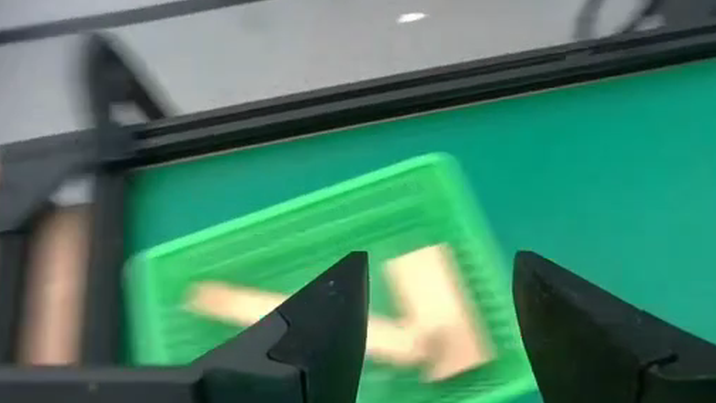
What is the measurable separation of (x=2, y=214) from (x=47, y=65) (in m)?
1.493

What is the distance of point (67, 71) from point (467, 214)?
163.3 centimetres

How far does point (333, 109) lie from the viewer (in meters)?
0.301

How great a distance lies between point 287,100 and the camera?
1.018ft

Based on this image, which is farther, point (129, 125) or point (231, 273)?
point (129, 125)

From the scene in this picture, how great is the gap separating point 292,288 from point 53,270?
14.6 cm

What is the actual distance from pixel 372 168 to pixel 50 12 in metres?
1.790

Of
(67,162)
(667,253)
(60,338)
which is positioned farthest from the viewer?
(67,162)

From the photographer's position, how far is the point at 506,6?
141.8cm

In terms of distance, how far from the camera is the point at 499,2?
4.681ft

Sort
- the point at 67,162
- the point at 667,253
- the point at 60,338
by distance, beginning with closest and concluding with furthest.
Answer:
the point at 667,253, the point at 60,338, the point at 67,162

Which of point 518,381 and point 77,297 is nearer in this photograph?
point 518,381

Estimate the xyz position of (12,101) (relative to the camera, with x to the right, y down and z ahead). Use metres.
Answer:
(-1.036, -0.301, 1.468)

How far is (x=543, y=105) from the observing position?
11.59 inches

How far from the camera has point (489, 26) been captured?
4.562 feet

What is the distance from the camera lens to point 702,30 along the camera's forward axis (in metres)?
0.285

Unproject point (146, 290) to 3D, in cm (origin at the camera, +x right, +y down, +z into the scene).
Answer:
(-10.0, 4.2, 22.9)

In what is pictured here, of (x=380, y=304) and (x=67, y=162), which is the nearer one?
(x=380, y=304)

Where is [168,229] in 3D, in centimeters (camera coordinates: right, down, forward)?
(-11.6, 1.7, 29.4)

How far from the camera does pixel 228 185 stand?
30.1 cm

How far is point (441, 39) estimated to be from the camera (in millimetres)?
1391

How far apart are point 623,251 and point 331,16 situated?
4.590 ft

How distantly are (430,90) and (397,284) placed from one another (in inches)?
5.35
